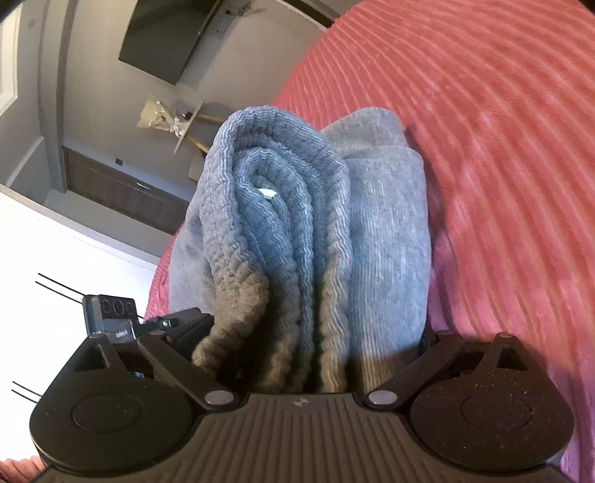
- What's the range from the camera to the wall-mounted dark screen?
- 126.7 centimetres
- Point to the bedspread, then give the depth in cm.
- x=483, y=149, 10.4 centimetres
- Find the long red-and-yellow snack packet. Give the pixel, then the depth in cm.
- No long red-and-yellow snack packet in view, so I can't say.
